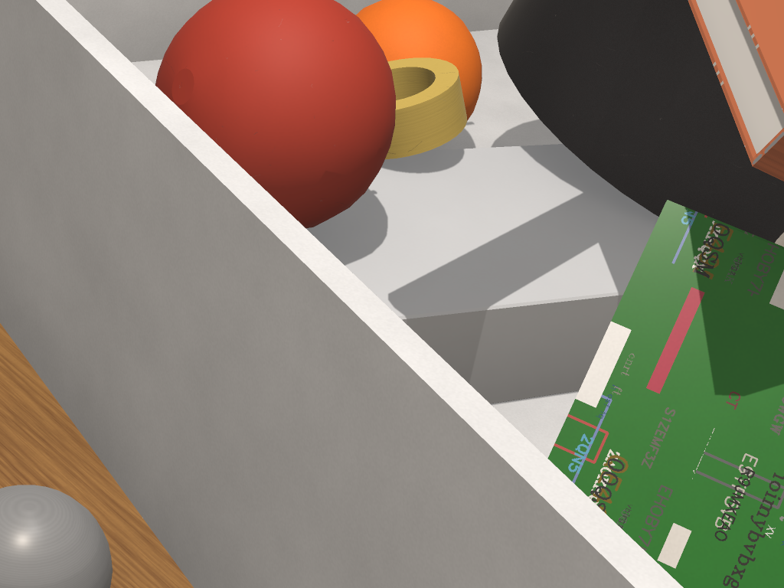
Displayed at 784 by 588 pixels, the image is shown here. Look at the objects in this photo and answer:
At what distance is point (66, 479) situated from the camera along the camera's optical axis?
432 mm

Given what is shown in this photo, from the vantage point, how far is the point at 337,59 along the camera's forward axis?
44.2cm

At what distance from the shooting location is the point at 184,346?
38.4 cm

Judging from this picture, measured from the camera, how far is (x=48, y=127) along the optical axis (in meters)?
0.431

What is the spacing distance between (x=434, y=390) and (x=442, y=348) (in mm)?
177

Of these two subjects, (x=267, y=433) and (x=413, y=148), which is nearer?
(x=267, y=433)

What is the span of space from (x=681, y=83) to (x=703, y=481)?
187 millimetres

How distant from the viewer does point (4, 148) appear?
46.0 centimetres

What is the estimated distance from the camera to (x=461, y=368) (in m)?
0.485

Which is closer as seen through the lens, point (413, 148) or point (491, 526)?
point (491, 526)

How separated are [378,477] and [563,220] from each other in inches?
9.26

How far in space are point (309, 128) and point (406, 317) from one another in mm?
68

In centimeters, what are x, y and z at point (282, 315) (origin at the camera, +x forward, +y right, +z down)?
(34.1, -2.6, 0.5)

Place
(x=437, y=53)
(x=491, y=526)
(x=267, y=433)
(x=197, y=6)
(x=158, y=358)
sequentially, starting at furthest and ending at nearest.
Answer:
1. (x=197, y=6)
2. (x=437, y=53)
3. (x=158, y=358)
4. (x=267, y=433)
5. (x=491, y=526)

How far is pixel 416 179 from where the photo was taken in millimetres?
540

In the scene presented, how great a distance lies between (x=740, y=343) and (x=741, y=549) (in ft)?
0.180

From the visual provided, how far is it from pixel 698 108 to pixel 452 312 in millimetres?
127

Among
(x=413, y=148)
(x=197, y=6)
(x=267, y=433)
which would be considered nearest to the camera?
(x=267, y=433)

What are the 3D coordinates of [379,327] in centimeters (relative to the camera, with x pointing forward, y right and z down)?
(31.4, -0.3, 0.7)

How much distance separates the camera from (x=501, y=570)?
0.953ft

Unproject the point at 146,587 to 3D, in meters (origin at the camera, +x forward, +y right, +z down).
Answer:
(0.402, -0.068, 0.081)

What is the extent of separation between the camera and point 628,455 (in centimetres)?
38.6

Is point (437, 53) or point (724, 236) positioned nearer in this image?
point (724, 236)
